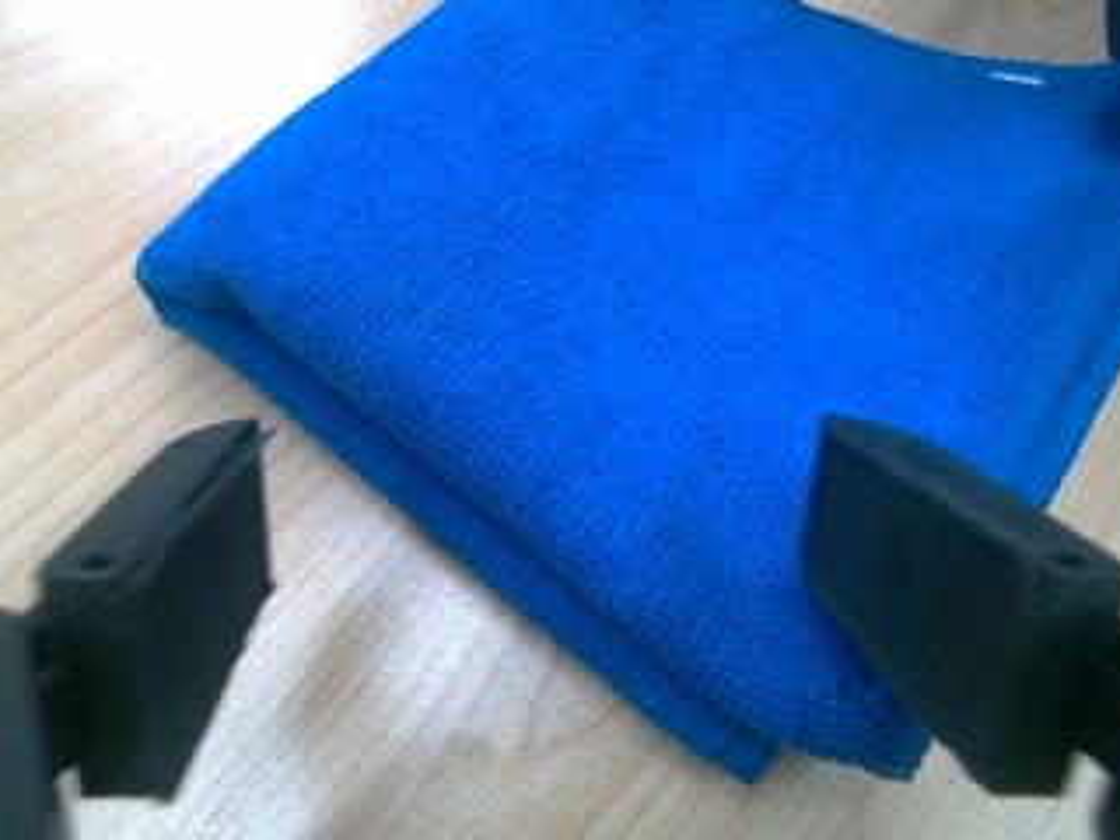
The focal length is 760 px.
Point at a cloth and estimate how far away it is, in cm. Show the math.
Pixel: (698, 295)
Edge pixels: (334, 87), (1058, 478)
Size in the image = √((1058 − 334)² + (478 − 87)²) = 823 px
Real size ≈ 14.1 cm
Depth = focal length × real size ÷ size in the image = 760 × 14.1 ÷ 823 = 13.0 cm
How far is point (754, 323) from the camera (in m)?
0.13
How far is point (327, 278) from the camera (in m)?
0.13
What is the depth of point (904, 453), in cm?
8.1
